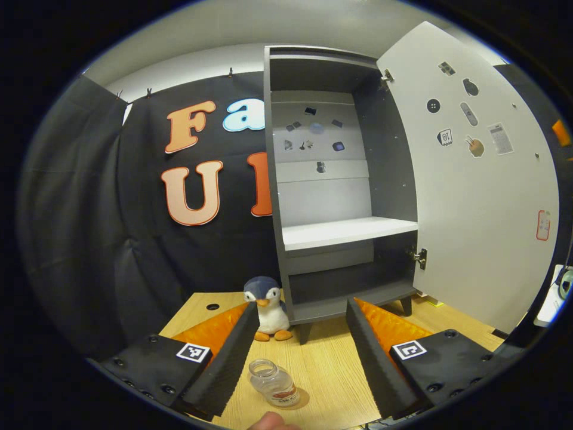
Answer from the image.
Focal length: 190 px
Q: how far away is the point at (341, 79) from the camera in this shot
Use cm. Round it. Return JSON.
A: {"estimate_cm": 51}
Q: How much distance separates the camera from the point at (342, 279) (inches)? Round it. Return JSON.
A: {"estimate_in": 22}
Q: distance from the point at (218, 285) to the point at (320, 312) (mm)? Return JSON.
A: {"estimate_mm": 637}
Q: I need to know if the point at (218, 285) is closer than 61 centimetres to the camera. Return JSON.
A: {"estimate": false}
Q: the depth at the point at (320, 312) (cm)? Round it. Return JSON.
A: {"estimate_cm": 40}
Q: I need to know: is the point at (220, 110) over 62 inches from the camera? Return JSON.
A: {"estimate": false}
